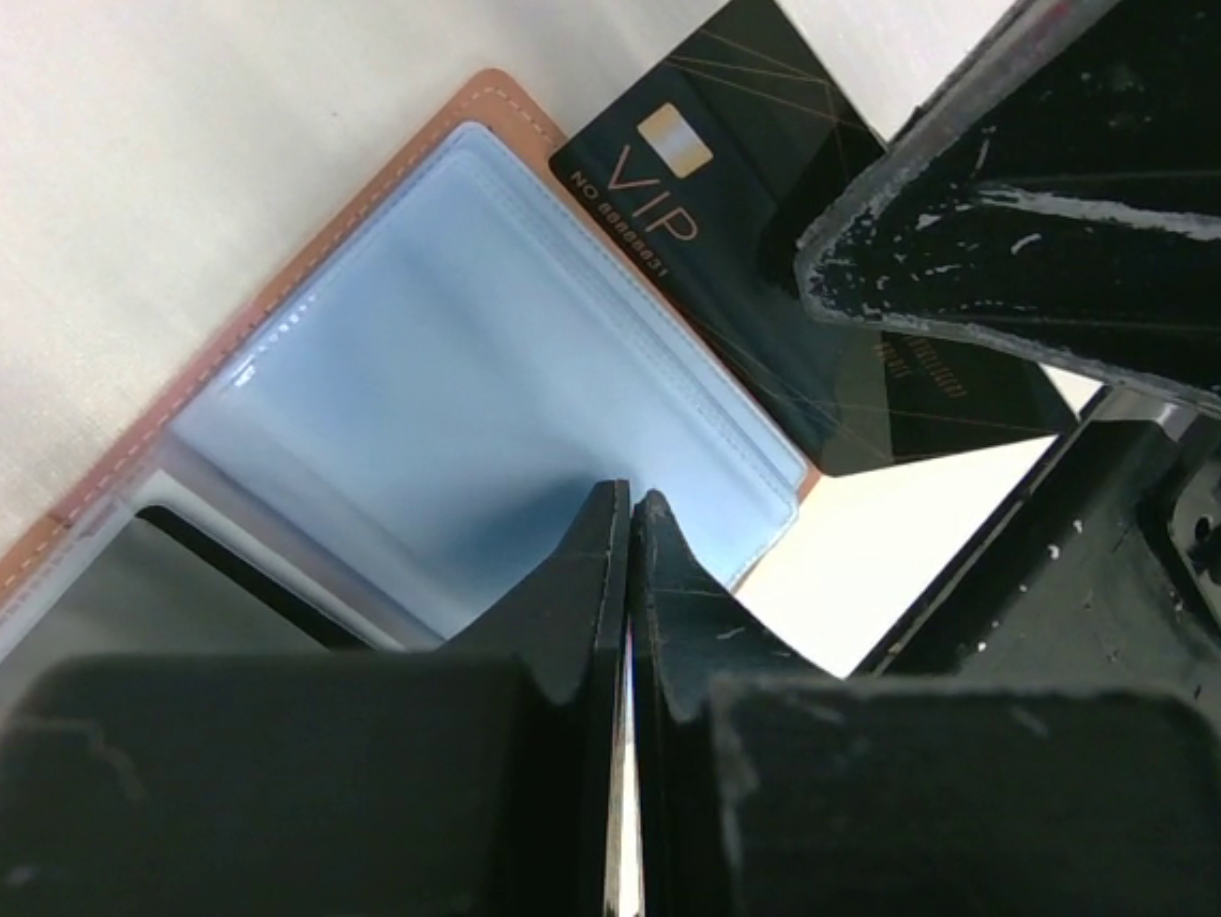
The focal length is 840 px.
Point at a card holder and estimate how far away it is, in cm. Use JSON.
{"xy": [474, 365], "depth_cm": 14.0}
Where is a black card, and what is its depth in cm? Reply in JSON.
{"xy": [707, 168], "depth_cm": 13.1}
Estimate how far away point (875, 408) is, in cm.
14.9
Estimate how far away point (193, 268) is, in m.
0.13
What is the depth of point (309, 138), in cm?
13.5
